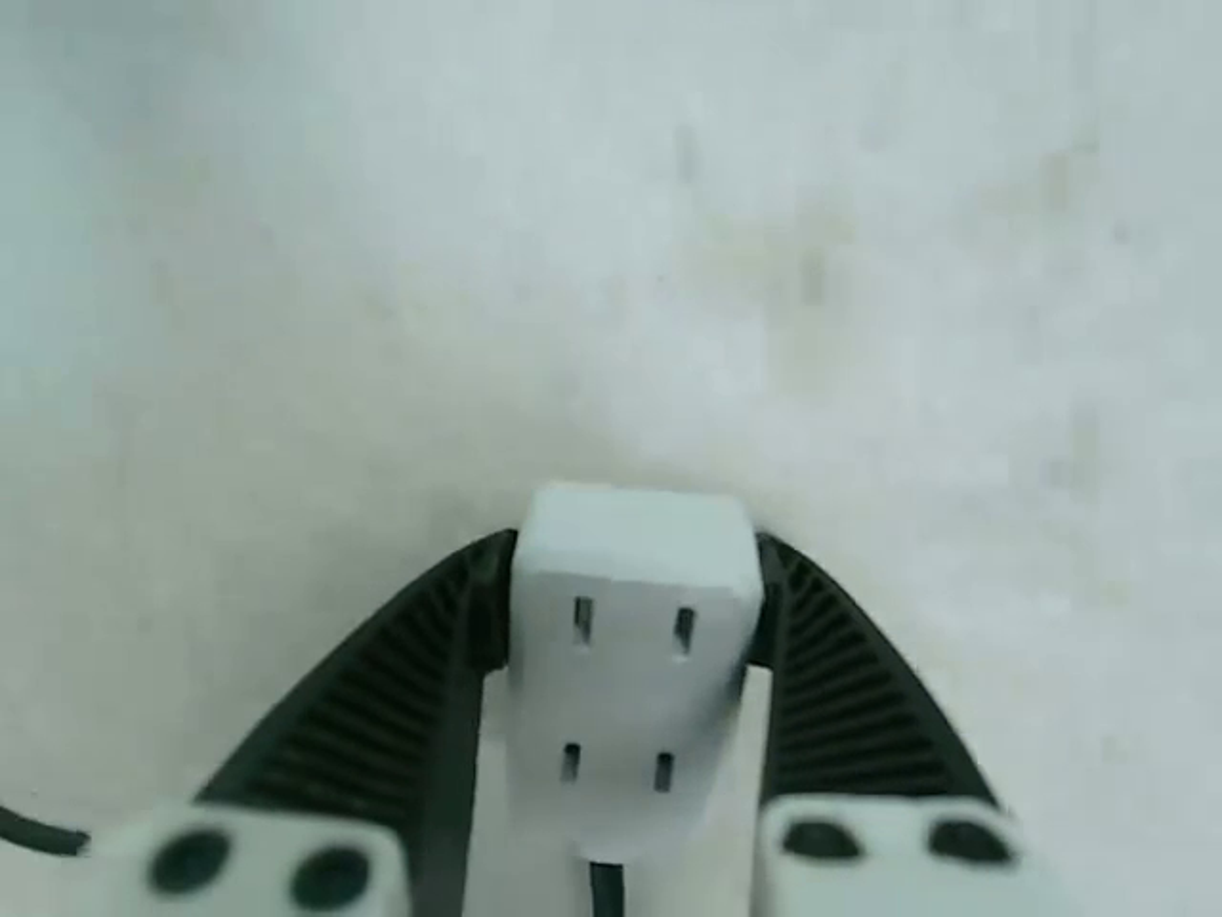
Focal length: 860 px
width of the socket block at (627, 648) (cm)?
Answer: ~3 cm.
